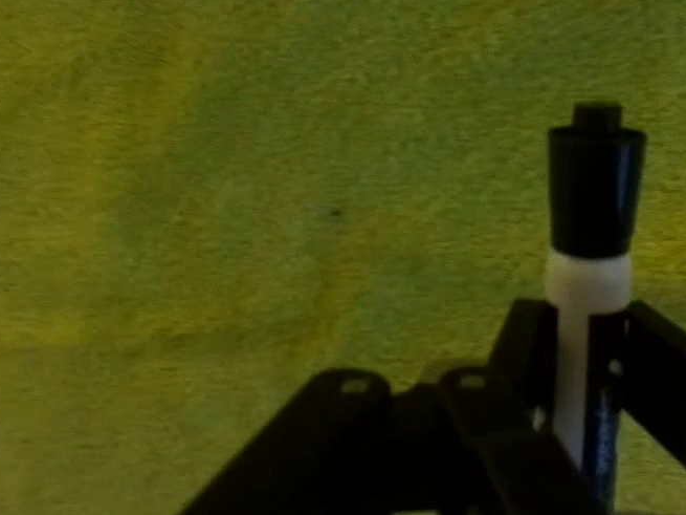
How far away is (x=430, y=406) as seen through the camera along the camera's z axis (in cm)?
11.9

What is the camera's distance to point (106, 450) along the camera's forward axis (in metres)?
0.320

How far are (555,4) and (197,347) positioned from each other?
6.71 inches

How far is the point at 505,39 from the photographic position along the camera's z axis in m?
0.207

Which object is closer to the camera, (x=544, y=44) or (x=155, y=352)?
(x=544, y=44)

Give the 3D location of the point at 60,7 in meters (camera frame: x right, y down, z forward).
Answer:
(-0.088, -0.079, 0.255)

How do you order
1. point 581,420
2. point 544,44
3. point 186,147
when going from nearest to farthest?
1. point 581,420
2. point 544,44
3. point 186,147

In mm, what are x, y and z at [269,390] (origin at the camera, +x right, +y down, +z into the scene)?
(-25, 48, 282)

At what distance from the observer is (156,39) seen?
0.814 ft

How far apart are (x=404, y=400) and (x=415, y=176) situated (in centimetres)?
12.3

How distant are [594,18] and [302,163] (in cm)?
9.9

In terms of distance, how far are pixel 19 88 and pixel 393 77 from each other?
13.2 cm

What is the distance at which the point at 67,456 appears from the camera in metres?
0.328

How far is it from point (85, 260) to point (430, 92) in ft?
0.475

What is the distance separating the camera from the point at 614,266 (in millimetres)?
145

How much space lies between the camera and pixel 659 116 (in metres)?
0.200

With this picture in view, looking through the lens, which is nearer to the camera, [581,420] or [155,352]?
[581,420]

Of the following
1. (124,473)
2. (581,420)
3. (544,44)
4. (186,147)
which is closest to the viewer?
(581,420)

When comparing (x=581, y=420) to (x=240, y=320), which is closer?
(x=581, y=420)

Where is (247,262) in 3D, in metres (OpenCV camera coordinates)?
(-0.031, 0.002, 0.264)

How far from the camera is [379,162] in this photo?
0.773 feet

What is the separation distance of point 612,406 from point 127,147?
18.1 cm

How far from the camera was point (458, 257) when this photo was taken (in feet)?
0.781
